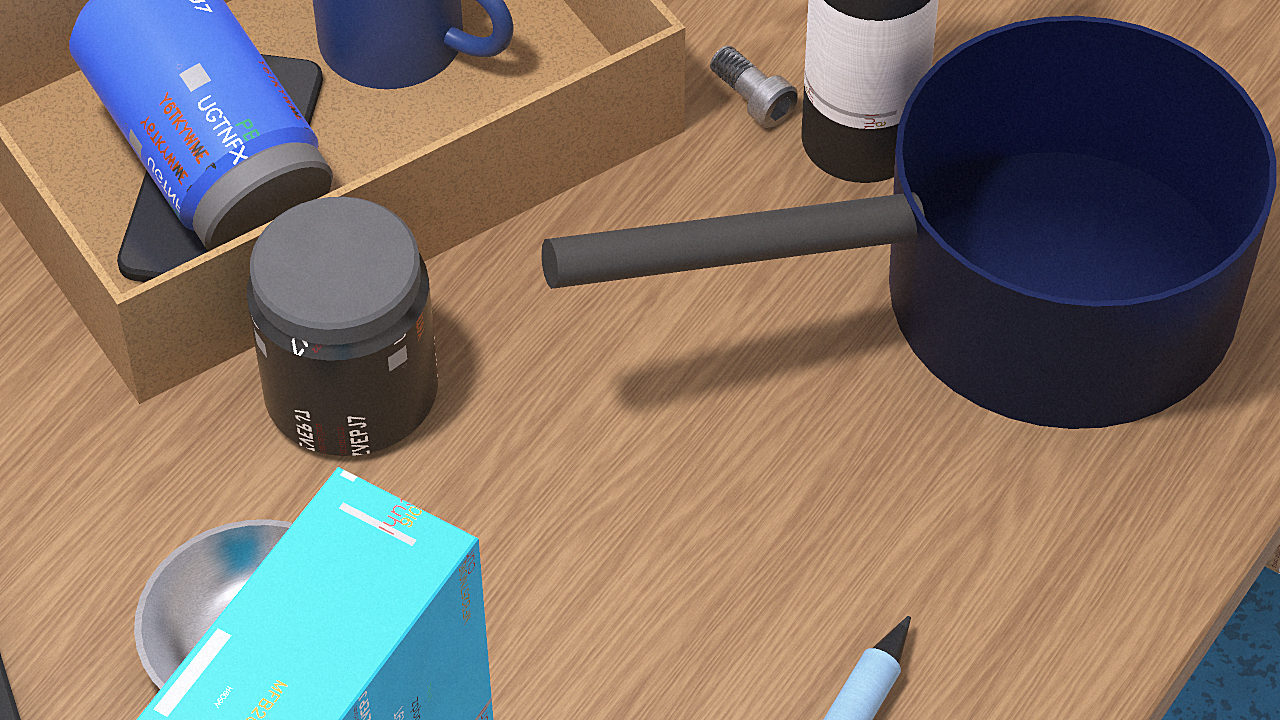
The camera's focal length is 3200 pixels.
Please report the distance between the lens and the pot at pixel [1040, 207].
1.53 m.
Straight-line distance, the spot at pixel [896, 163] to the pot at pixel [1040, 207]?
0.13 m.
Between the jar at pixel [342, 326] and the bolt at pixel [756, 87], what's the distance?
0.29 m.
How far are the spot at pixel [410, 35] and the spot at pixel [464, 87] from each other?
0.04 m.
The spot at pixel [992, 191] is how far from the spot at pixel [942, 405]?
0.13 m.
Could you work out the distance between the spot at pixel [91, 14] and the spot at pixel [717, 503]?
0.37 m.
